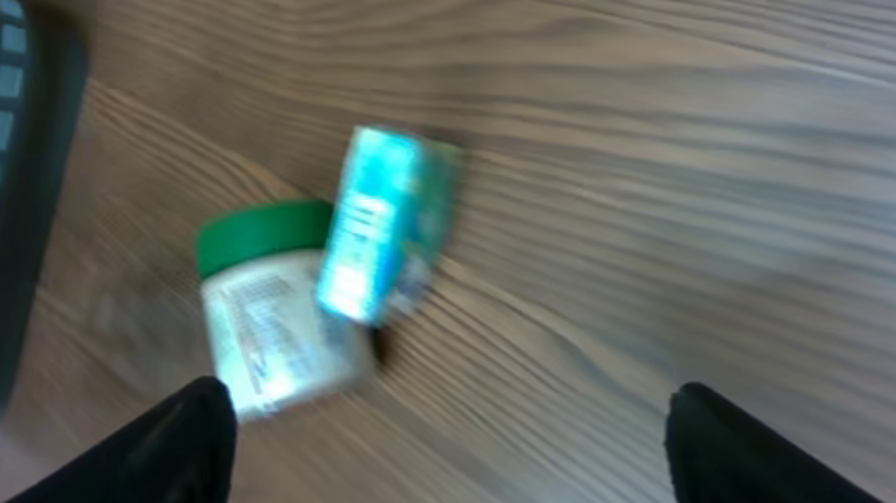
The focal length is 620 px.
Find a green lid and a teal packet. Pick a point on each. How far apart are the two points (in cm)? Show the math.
Green lid: pixel (281, 226), depth ~ 26.3 cm
Teal packet: pixel (399, 167), depth ~ 23.8 cm
Offset in the image plane ~ 5.8 cm
Depth offset = 26.3 - 23.8 = 2.5 cm
Distance = sqrt(offset in the image plane**2 + depth offset**2) = sqrt(5.8**2 + 2.5**2) = 6.3 cm
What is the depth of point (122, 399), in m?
0.40
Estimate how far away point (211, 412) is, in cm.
8.7
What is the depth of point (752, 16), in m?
0.22
